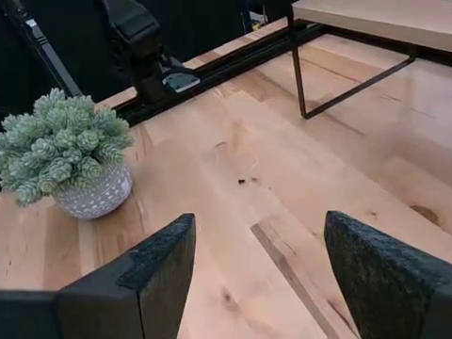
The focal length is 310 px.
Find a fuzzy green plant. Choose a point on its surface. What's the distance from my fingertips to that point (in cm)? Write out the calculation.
Where the fingertips would meet: at (260, 222), depth: about 10.9 cm
Fuzzy green plant: at (56, 145), depth: about 31.4 cm
Forward = object depth - fingertip depth = 31.4 - 10.9 = 20.5 cm
Right of the fingertips: about -19.1 cm
Down from the fingertips: about -4.5 cm
Straight-line distance = sqrt(forward^2 + right^2 + down^2) = sqrt(20.5^2 + (-19.1)^2 + (-4.5)^2) = 28.4 cm
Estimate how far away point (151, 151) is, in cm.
47.5
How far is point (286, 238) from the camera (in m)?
0.290
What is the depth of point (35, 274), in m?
0.351
